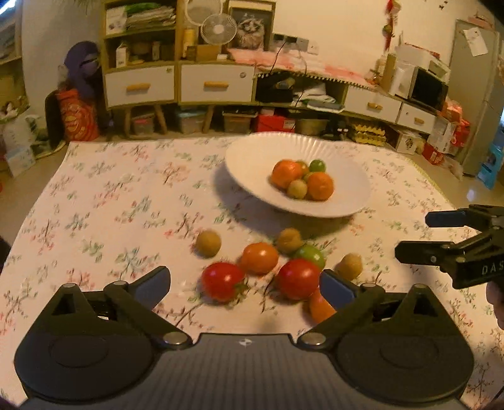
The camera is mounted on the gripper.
How wide does the small beige round fruit at [209, 242] measure?
Answer:
1.0 inches.
Which would the camera see as farther away: the small beige round fruit at [209, 242] or the bigger red tomato at [223, 278]?
Answer:
The small beige round fruit.
When you look at this photo, can you tell me which of the two, the white plate or the green fruit at [308, 252], is positioned farther away from the camera that took it?
Answer:
The white plate.
will need to grip the bigger red tomato at [223, 278], how wide is it
Answer:
1.3 inches.
